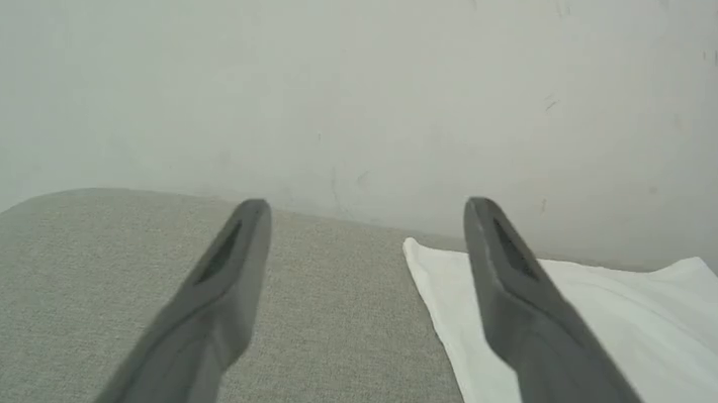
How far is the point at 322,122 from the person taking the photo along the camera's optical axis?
591 millimetres

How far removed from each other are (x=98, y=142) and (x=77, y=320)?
36.6cm

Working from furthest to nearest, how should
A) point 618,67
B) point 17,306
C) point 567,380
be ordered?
1. point 618,67
2. point 17,306
3. point 567,380

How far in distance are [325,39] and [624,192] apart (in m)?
0.405

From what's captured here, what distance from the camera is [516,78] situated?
1.768 feet

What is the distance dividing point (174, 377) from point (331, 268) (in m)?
0.348

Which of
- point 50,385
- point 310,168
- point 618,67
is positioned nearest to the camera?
point 50,385

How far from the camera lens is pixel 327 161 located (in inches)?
24.30

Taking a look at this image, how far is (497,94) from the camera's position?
1.808ft

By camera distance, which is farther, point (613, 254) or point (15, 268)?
point (613, 254)

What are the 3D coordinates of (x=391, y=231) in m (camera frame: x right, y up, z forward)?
(0.031, -0.028, 0.480)

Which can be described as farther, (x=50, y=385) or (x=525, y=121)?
(x=525, y=121)

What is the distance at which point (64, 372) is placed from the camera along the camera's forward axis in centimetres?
30.2

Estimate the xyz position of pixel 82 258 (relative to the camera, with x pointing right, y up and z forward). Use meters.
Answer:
(-0.214, -0.043, 0.401)

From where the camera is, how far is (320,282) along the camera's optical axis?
39.6 cm

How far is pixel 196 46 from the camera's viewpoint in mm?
559

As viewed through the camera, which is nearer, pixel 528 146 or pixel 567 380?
pixel 567 380

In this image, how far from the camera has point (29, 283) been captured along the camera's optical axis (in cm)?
37.1

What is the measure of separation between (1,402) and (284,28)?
16.03 inches

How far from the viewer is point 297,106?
58.4 cm

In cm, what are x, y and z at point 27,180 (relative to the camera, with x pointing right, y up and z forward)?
(-44.0, 2.9, 67.8)

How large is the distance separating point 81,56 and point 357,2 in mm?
332

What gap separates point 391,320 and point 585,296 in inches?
6.45
